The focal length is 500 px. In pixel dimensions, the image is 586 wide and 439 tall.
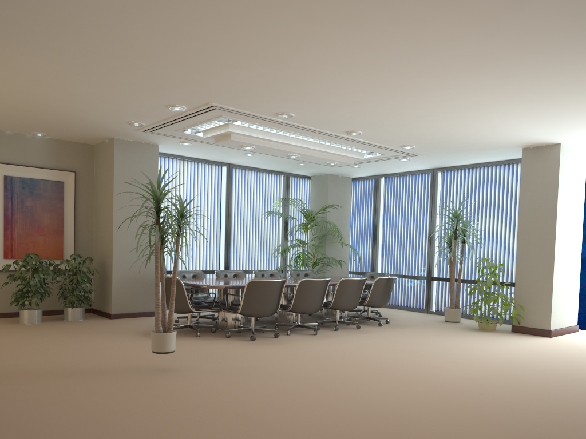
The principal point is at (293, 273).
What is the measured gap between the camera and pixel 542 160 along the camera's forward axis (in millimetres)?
8044

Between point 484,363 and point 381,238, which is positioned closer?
point 484,363

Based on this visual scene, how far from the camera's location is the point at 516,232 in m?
9.33

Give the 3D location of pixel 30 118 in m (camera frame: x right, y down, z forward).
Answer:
(-3.77, -2.23, 7.24)

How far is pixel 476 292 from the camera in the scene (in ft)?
32.6

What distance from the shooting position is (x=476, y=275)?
9.96 meters

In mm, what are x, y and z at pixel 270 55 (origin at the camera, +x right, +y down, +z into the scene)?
(-207, -1995, 4614)

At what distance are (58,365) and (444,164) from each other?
786 centimetres

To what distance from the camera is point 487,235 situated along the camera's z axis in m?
9.75

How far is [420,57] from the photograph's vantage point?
456 centimetres

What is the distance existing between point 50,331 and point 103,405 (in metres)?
3.74

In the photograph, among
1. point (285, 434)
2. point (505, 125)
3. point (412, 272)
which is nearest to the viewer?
point (285, 434)

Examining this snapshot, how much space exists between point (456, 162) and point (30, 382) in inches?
321

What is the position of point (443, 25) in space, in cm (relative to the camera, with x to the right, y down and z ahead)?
(116, -192, 391)

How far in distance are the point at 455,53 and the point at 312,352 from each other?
3644mm

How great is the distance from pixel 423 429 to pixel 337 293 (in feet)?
14.4

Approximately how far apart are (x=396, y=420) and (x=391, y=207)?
8.30 metres

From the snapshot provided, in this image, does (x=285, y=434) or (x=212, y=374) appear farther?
(x=212, y=374)

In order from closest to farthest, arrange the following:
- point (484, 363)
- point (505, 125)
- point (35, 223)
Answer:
point (484, 363) < point (505, 125) < point (35, 223)

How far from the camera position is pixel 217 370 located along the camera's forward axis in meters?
5.22

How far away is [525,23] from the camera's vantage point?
12.6 ft

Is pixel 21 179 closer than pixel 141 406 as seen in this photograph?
No

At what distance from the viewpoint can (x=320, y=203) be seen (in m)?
11.9
